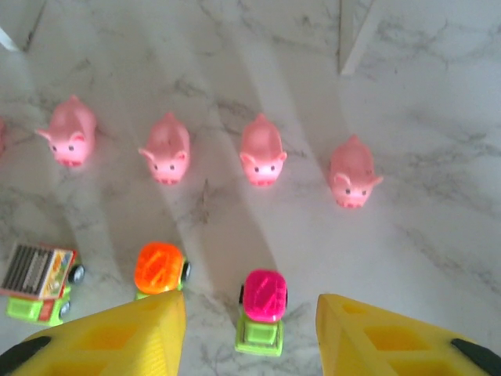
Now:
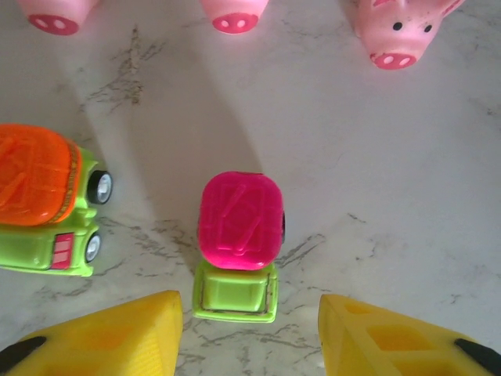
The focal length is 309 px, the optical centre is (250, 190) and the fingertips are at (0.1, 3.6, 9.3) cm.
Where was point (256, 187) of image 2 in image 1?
[273, 277]
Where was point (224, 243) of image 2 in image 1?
[256, 306]
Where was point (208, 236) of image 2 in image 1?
[249, 302]
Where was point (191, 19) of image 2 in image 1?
[236, 175]
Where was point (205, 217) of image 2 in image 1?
[247, 292]
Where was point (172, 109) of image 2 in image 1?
[225, 227]
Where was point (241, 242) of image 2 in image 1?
[265, 306]
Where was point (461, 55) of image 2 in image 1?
[390, 199]
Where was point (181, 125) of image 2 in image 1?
[230, 236]
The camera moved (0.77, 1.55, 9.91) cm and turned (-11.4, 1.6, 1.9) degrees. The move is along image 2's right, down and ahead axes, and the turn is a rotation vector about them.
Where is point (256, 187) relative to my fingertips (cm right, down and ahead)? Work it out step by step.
In image 1: (273, 277)
Lens distortion: small
With the camera's turn undone = (273, 277) rotated by (11.4, -1.6, -1.9) degrees = (265, 213)
Disparity in y = 213 − 187 = 26 px
Pixels from centre = 213 − 190 = 23 px
Depth = (focal length × move down − pixels from centre × move ahead) ÷ disparity = (309 × 1.55 − 23 × 9.91) ÷ 26 = (478.95 − 227.93) ÷ 26 = 251.02 ÷ 26 = 9.7 cm
Right of the camera = (x − centre x) × depth ÷ focal length = (256 − 250) × 9.7 ÷ 309 = 0.2 cm
Down from the camera = (y − centre y) × depth ÷ focal length = (187 − 190) × 9.7 ÷ 309 = -0.1 cm
Offset = (right, down, depth) − fingertips = (0.2, -0.1, 9.7) − (0.1, 3.6, 9.3) = (0.1, -3.7, 0.4) cm
Would the fingertips close on that exact spot? no
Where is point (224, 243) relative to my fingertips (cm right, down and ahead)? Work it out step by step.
In image 1: (256, 306)
Lens distortion: small
With the camera's turn undone = (256, 306) rotated by (11.4, -1.6, -1.9) degrees = (250, 240)
Disparity in x = 250 − 224 = 26 px
Pixels from centre = 250 − 250 = 0 px
Depth = (focal length × move right − pixels from centre × move ahead) ÷ disparity = (309 × 0.77 − 0 × 9.91) ÷ 26 = (237.93 − 0) ÷ 26 = 237.93 ÷ 26 = 9.2 cm
Right of the camera = (x − centre x) × depth ÷ focal length = (224 − 250) × 9.2 ÷ 309 = -0.8 cm
Down from the camera = (y − centre y) × depth ÷ focal length = (243 − 190) × 9.2 ÷ 309 = 1.6 cm
Offset = (right, down, depth) − fingertips = (-0.8, 1.6, 9.2) − (0.1, 3.6, 9.3) = (-0.9, -2.0, -0.1) cm
Would the fingertips close on that exact spot? no
